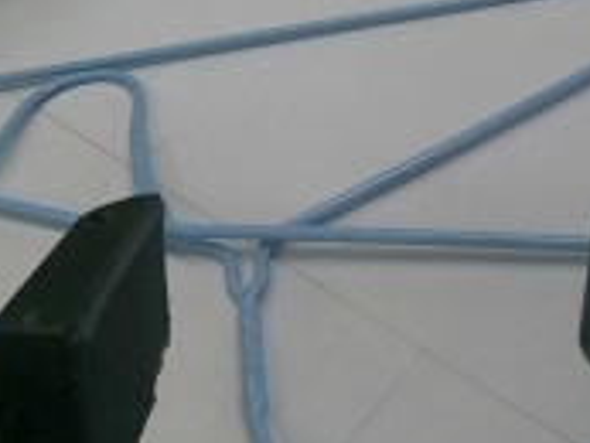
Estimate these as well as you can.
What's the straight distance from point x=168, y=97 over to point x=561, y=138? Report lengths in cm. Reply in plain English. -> The distance from point x=168, y=97 to point x=561, y=138 is 13.6 cm.
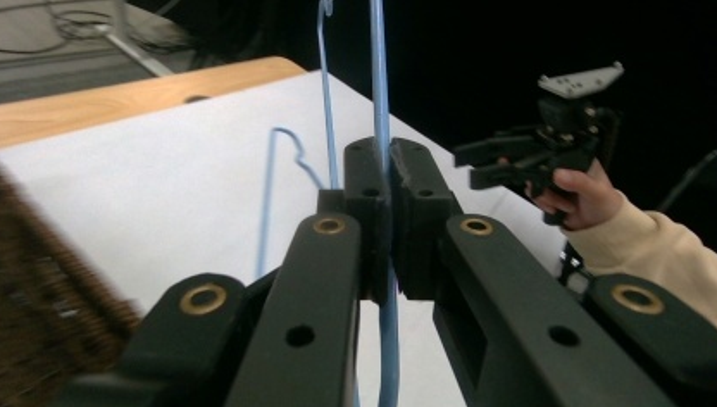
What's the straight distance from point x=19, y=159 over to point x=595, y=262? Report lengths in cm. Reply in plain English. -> The distance from point x=19, y=159 to point x=595, y=262 is 60.0 cm.
